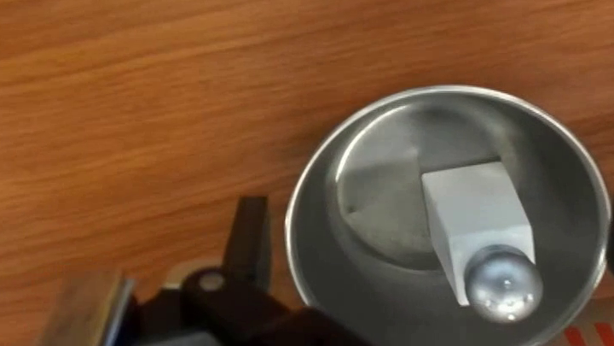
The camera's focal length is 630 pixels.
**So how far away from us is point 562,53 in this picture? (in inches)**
9.8 inches

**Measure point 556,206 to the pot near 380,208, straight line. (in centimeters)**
7.4 centimeters

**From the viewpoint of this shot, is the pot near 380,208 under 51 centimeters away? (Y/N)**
Y

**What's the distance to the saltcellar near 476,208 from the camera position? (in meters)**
0.238 meters

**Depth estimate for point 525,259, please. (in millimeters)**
215 millimeters

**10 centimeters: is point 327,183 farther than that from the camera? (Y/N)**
Y

